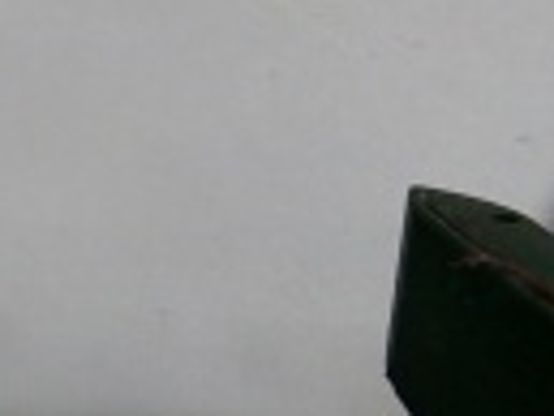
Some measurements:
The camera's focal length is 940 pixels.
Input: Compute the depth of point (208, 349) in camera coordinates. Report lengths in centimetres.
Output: About 14.6 cm.
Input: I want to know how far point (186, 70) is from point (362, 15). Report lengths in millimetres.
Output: Around 50 mm, point to point.
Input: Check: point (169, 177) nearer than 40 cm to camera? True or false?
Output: True
